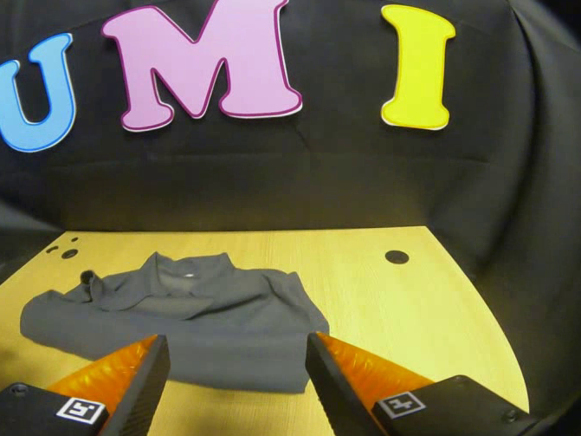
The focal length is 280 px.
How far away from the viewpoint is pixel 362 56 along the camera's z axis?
43.5cm

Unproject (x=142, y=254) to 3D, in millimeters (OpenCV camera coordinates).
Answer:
(-370, 106, 625)

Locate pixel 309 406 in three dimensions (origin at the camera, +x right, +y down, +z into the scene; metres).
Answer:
(0.040, 0.263, 0.275)

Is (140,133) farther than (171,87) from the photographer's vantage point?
Yes

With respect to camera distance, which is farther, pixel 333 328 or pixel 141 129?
pixel 141 129

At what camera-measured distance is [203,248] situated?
651mm

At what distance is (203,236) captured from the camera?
708mm

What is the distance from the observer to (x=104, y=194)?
60.3 centimetres

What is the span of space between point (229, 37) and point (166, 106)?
19.8 cm

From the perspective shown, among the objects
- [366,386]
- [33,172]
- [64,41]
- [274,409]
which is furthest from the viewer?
[33,172]

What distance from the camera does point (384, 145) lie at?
1.841 feet

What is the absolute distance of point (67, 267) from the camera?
0.553 m

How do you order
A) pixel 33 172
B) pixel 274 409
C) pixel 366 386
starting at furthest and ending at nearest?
pixel 33 172 → pixel 274 409 → pixel 366 386

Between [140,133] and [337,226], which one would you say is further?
[337,226]

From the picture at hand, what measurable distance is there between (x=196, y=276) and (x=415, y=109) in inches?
23.62

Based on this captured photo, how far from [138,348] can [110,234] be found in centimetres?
77.0

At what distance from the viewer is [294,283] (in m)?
0.511

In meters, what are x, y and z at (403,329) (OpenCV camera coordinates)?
(0.194, 0.199, 0.395)

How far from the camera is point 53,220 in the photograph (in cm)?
65.5

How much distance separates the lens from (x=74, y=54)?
1.150 ft

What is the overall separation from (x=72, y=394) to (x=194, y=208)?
0.630m

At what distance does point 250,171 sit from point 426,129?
40.9 centimetres

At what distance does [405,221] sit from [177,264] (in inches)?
23.25
